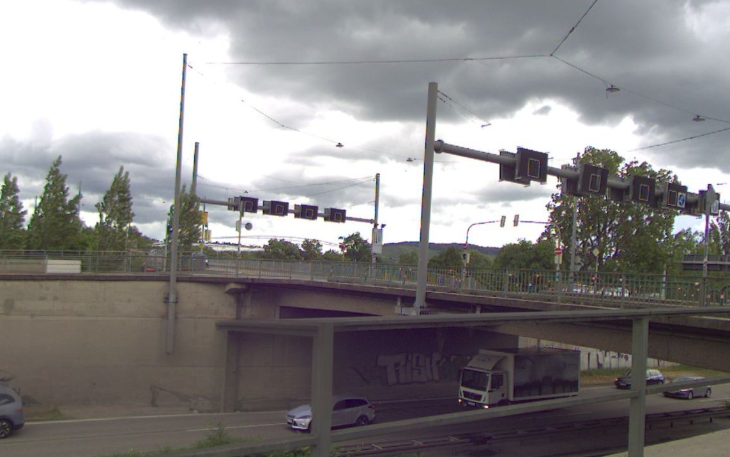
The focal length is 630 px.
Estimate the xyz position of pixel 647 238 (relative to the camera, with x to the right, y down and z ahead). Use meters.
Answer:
(34.48, 1.32, 80.81)

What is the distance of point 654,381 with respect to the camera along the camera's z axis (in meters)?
51.9

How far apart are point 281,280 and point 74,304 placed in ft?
37.9

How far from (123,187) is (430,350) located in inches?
955

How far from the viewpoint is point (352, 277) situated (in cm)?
3289

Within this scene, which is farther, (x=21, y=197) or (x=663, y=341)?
(x=21, y=197)

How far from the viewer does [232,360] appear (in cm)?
3565

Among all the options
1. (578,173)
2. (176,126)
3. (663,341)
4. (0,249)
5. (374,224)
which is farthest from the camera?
(374,224)

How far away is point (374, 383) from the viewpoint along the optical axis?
4125cm

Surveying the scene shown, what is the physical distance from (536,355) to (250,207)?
96.0ft

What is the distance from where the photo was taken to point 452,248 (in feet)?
227

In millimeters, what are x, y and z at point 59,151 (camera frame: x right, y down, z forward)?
(-23823, -5810, 47377)

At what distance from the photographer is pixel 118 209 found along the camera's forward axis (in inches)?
1695

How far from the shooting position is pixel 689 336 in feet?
59.4

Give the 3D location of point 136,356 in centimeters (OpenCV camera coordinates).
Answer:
(-1226, 660, 3245)

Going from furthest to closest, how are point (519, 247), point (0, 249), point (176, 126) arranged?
1. point (519, 247)
2. point (0, 249)
3. point (176, 126)

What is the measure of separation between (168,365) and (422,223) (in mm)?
17362

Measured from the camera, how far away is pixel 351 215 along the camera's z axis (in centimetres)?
6213

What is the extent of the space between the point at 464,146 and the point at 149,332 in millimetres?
19114

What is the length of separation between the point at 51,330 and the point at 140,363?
488 centimetres

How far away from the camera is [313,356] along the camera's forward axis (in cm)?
3854

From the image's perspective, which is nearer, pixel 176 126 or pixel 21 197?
pixel 176 126
